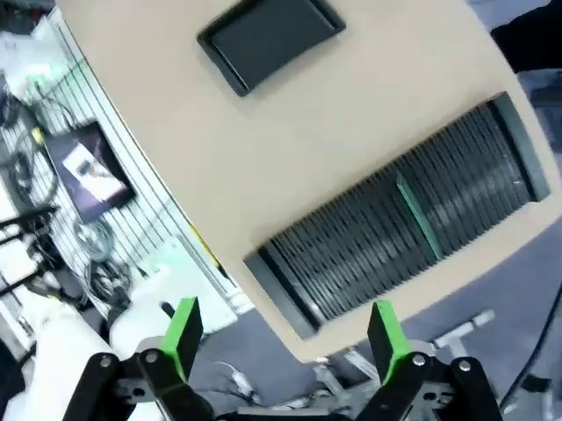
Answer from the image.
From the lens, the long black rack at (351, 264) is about 48.6 cm away.
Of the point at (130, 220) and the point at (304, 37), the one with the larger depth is the point at (130, 220).
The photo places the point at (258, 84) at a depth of 43.5 cm.
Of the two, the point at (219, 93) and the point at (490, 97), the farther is the point at (219, 93).
